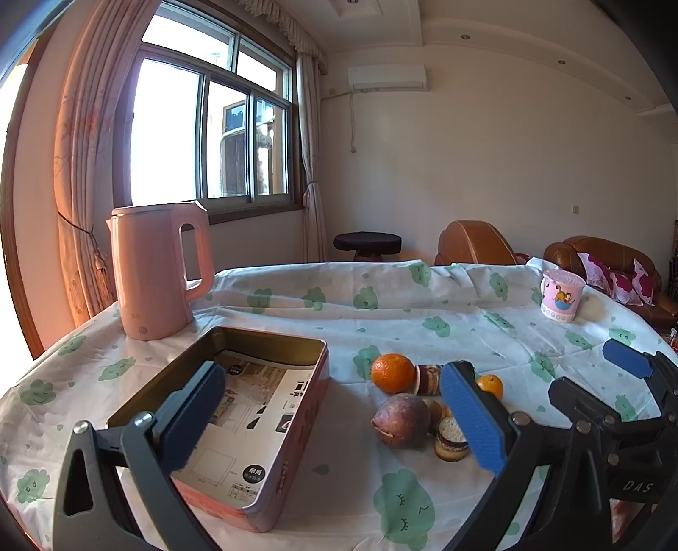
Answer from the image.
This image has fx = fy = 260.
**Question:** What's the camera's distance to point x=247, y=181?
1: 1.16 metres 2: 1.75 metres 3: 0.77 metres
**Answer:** 2

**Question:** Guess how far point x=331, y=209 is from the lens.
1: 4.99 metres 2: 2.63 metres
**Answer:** 2

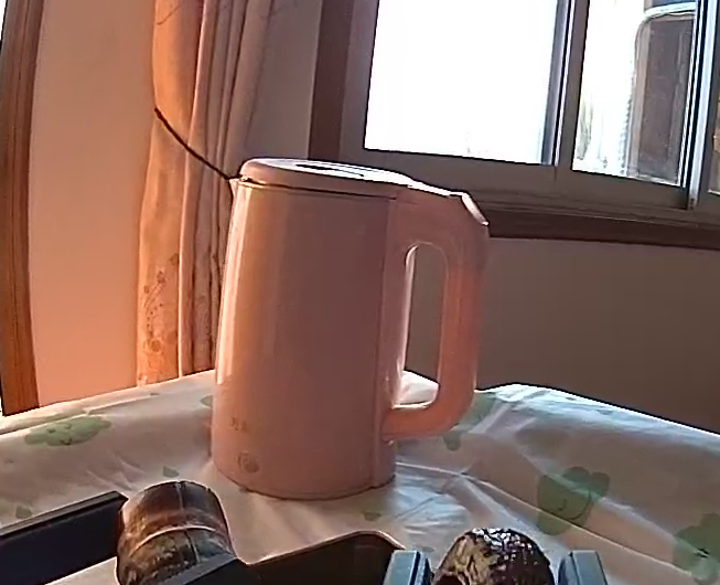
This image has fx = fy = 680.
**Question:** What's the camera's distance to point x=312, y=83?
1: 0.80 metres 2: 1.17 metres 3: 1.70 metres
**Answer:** 2

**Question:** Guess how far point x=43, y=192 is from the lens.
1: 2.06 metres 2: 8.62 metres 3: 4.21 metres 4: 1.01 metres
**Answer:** 4

